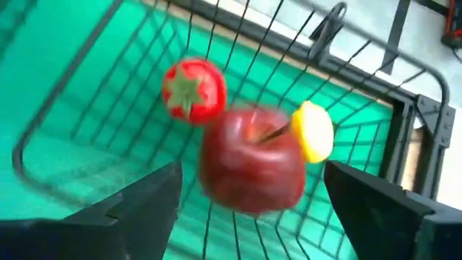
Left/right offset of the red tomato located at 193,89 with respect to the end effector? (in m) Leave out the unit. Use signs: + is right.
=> -0.054
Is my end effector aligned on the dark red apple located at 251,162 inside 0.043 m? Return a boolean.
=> true
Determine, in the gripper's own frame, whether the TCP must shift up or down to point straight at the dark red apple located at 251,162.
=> down
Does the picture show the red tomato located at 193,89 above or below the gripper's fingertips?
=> above
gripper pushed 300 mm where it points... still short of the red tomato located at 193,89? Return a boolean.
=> false
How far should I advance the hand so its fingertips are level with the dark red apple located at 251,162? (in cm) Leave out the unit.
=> 6.9
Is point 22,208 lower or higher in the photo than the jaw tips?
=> lower
